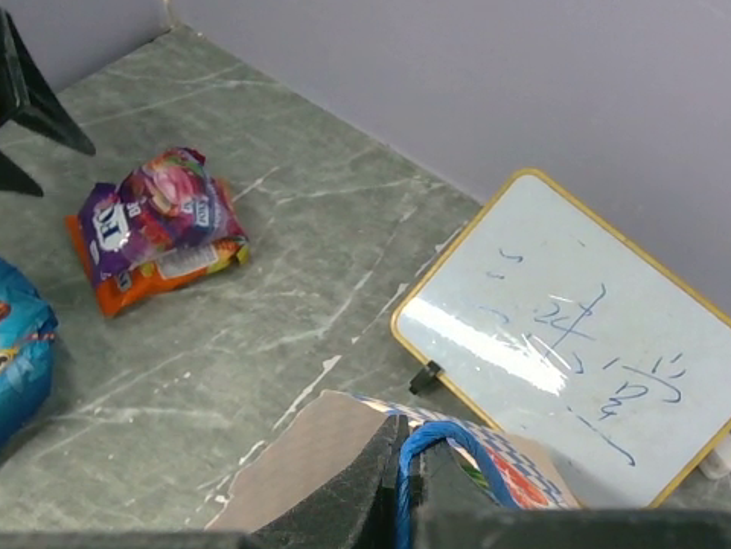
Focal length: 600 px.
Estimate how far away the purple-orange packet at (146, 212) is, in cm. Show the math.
Actual span: about 14.1 cm
Edges: (83, 233), (225, 188)
Span in pixels = sqrt((225 - 83)^2 + (233 - 188)^2) = 149 px
Depth = focal length * actual span / span in pixels = 600 * 14.1 / 149 = 56.8 cm
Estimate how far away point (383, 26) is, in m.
0.641
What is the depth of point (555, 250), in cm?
55.9
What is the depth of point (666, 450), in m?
0.519
